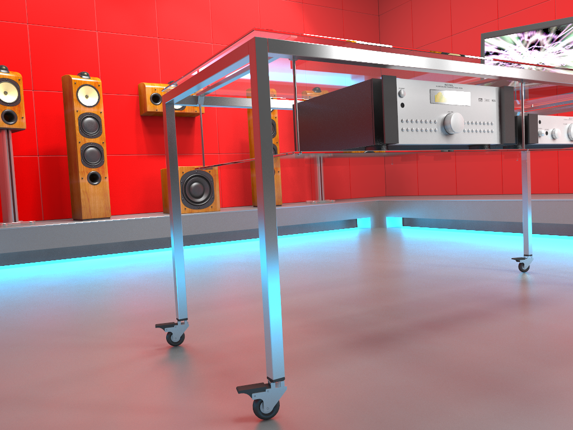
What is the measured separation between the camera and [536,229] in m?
3.43

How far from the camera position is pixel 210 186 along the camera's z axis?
12.8 ft

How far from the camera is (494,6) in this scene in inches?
167

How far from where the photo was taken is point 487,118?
4.00 feet

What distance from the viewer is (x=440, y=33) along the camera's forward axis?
15.7ft

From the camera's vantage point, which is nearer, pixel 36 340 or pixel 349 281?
pixel 36 340

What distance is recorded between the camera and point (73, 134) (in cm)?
349

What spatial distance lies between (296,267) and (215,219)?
135 centimetres

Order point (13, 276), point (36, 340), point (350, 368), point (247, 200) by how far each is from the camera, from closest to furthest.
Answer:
point (350, 368), point (36, 340), point (13, 276), point (247, 200)

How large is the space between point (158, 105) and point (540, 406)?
372 cm

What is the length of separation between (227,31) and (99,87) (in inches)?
60.6

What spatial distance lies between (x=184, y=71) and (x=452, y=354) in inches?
151

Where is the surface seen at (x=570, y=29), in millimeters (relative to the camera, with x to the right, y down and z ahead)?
(1023, -668, 1788)

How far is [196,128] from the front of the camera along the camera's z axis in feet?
14.6

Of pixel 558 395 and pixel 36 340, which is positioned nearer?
pixel 558 395

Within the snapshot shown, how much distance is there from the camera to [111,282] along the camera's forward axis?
2.39 m

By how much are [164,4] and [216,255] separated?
2.44 m

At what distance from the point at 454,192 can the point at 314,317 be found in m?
3.59

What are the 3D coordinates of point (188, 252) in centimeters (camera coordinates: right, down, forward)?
(-67, 26, 343)

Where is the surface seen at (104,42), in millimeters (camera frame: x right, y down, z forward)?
(-1487, -1409, 4051)

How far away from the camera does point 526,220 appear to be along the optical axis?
210 cm

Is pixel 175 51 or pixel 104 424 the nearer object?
pixel 104 424

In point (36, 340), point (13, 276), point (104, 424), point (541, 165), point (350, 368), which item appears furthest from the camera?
point (541, 165)
